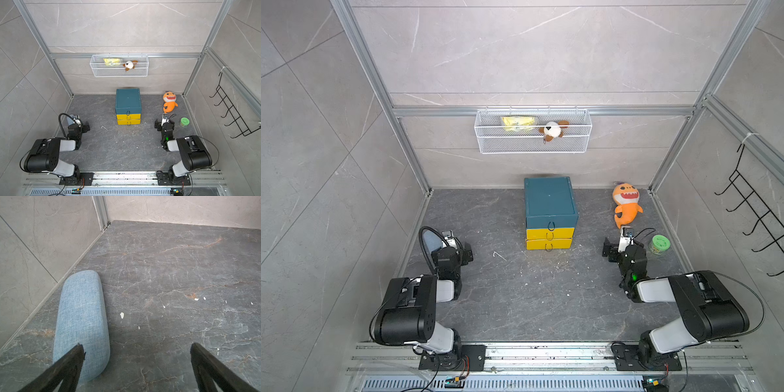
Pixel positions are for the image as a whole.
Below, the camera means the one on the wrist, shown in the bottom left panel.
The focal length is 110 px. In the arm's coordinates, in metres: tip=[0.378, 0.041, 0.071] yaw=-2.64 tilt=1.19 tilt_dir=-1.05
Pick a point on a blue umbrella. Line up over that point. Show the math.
Blue umbrella: pixel (82, 314)
Where the gripper would land: (139, 364)
Offset right in the image ~ -0.073 m
Offset up in the image ~ 0.047 m
Image right, in the arm's axes = (cos(yaw), sin(yaw)) = (cos(-2.64), sin(-2.64)) = (-0.877, -0.481)
Image up, in the arm's axes = (-sin(yaw), cos(yaw)) = (0.481, -0.877)
Move = offset right * image right + offset up * image up = -0.073 * (-0.877, -0.481) + 0.047 * (0.481, -0.877) = (0.087, -0.006) m
New position = tip + move = (0.378, 0.041) + (0.087, -0.006) = (0.465, 0.035) m
Length of the move = sqrt(0.087**2 + (-0.006)**2) = 0.087 m
Lined up before the move (within 0.02 m)? 0.087 >= 0.02, so no
